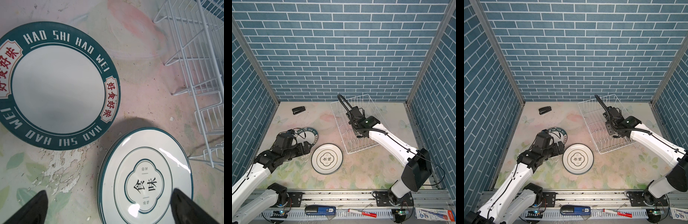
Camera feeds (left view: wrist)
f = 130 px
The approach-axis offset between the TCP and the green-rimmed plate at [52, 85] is 13.9 cm.
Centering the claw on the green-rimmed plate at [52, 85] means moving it 8.5 cm left and 4.8 cm up.
